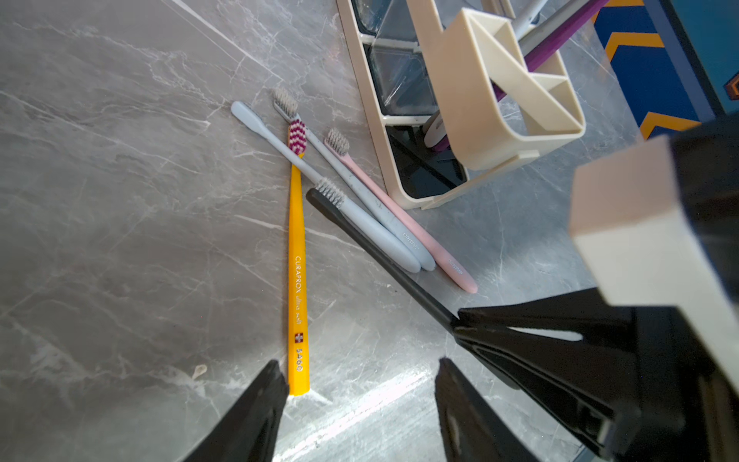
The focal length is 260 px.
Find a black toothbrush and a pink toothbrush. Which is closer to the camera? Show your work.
Black toothbrush: pixel (437, 310), depth ≈ 16.4 cm
Pink toothbrush: pixel (337, 143), depth ≈ 20.6 cm
Comparison: 16.4 < 20.6
Closer to the camera: black toothbrush
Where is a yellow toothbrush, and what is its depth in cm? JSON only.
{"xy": [298, 371], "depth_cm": 16.6}
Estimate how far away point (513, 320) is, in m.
0.138
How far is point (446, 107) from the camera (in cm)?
15.5
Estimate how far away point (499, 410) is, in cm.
22.6
